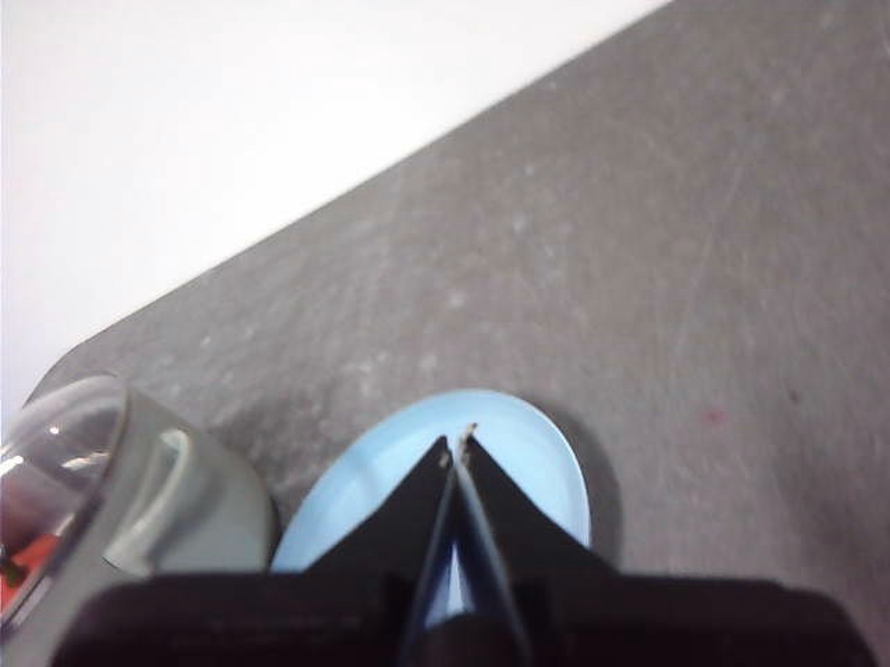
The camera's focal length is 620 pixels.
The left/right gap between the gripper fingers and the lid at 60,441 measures 27.8 cm to the left.
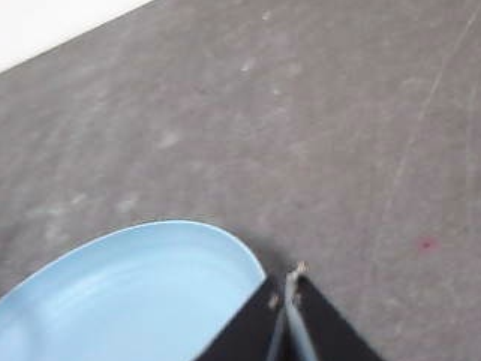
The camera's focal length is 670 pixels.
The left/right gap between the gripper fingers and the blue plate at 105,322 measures 9.2 cm to the left.
